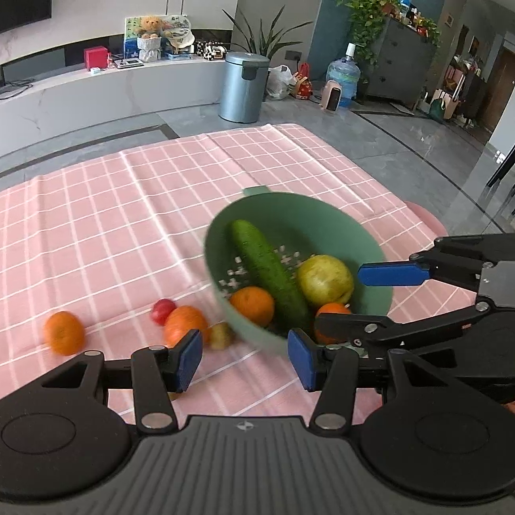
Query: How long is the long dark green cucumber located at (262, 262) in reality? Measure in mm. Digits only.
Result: 138
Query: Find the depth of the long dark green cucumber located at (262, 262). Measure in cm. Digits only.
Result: 30.3
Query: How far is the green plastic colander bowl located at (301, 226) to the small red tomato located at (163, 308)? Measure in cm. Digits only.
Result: 19.5
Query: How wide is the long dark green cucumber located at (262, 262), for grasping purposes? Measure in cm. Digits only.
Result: 3.3
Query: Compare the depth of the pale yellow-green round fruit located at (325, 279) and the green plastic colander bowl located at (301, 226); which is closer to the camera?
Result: pale yellow-green round fruit
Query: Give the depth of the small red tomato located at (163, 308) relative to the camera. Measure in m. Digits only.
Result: 0.286
